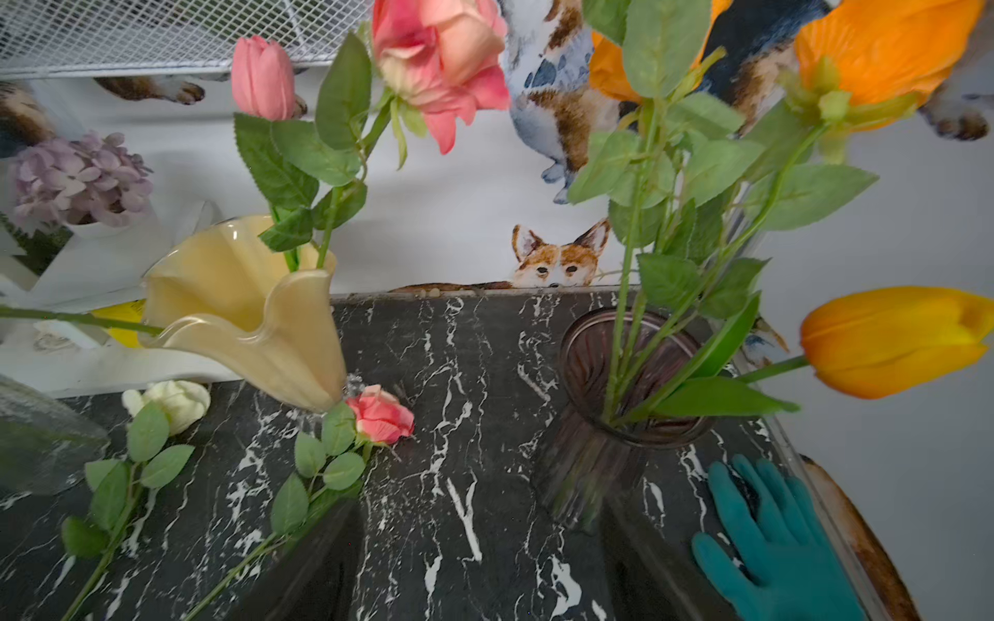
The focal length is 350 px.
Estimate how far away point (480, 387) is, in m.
0.457
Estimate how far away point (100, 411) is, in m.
0.457
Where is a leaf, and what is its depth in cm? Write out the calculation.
Location: (343, 95)
Opposite edges: (321, 85), (369, 97)
Apparent span = √((369 − 321)² + (97 − 85)²) = 49 px
Real span ≈ 2.4 cm
Depth = focal length × real span ÷ apparent span = 350 × 2.4 ÷ 49 = 17.1 cm
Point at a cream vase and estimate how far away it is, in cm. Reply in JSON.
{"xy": [246, 313], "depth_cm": 33.5}
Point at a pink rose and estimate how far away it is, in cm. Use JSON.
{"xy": [436, 40], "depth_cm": 13.9}
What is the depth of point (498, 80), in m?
0.170
